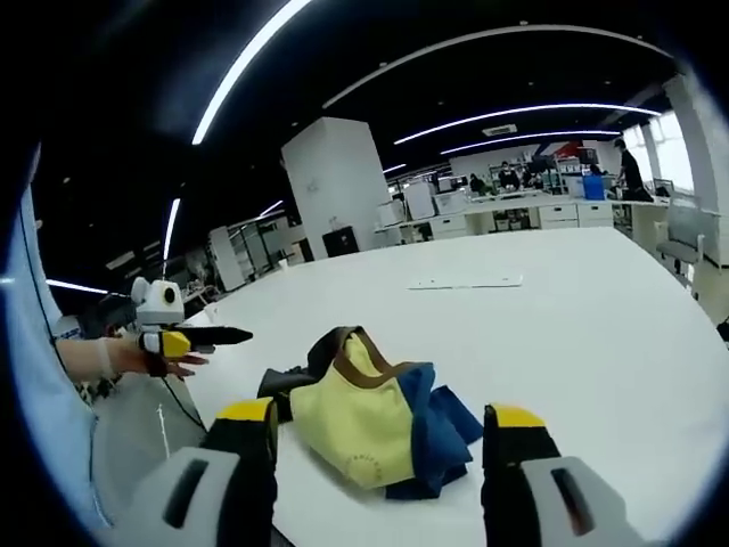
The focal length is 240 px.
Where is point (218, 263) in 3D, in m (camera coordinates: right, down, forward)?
(-3.935, -0.669, 5.027)

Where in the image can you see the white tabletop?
(592, 331)

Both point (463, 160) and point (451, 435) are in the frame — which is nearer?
point (451, 435)

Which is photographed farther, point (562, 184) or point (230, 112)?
point (562, 184)

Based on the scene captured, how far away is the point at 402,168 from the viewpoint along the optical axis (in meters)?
5.599

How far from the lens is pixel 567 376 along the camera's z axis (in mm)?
204

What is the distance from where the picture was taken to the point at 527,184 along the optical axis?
445.4 cm

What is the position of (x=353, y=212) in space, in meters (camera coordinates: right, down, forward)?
(-0.285, -0.985, 2.911)

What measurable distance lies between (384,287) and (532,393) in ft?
1.737

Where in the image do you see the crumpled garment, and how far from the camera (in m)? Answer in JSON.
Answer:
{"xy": [376, 416], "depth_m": 0.201}

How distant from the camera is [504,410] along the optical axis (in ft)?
0.275

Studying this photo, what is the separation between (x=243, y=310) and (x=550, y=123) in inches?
275.56

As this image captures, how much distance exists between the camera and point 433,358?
335mm

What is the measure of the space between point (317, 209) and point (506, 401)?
3234 millimetres

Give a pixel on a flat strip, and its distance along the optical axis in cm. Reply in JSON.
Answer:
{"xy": [465, 282], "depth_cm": 56.2}

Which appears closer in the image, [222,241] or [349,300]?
[349,300]

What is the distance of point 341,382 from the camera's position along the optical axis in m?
0.248

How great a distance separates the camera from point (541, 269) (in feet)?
1.621

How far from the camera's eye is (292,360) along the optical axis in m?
0.439

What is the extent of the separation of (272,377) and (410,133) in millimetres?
5149
